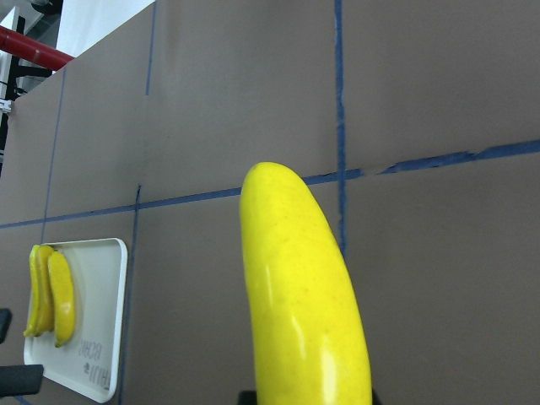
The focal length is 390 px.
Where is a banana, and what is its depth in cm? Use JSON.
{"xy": [312, 360], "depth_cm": 10.9}
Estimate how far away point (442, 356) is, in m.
0.331
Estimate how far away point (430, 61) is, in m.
0.378
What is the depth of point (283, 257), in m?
0.135
